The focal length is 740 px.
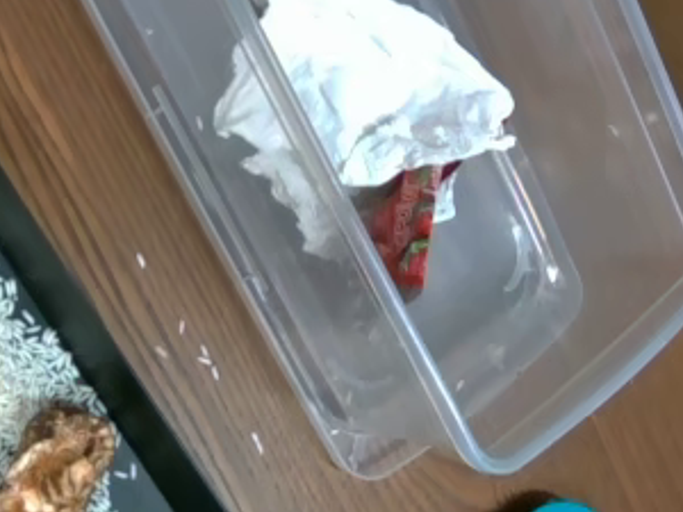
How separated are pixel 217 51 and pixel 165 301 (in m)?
0.112

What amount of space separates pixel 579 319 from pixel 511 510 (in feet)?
0.369

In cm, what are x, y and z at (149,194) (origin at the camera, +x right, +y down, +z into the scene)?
(-8.6, -2.7, 32.5)

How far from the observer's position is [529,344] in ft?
1.385

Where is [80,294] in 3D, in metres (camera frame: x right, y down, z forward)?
(-0.101, 0.015, 0.276)

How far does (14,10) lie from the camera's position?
306 mm

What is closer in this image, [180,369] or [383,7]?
[180,369]

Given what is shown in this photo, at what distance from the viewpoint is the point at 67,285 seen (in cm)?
27.7

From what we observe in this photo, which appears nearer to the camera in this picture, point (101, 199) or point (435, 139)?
point (101, 199)

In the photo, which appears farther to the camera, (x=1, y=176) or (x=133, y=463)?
(x=133, y=463)

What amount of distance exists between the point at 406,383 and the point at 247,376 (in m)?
0.093

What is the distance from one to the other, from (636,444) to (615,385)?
0.188 metres

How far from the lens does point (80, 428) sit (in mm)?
275

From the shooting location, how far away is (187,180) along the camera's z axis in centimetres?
33.3

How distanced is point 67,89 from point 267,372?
15.4cm

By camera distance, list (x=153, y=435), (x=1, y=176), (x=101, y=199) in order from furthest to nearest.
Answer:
(x=101, y=199) → (x=153, y=435) → (x=1, y=176)

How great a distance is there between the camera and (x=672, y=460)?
19.05 inches

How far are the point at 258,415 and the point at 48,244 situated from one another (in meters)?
0.125

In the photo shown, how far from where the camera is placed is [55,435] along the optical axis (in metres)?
0.267

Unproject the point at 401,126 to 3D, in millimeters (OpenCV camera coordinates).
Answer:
(26, -58, 348)

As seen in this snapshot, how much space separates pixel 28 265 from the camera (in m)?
0.283

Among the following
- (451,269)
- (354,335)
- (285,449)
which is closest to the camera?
(285,449)

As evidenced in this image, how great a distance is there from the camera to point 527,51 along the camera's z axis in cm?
39.1
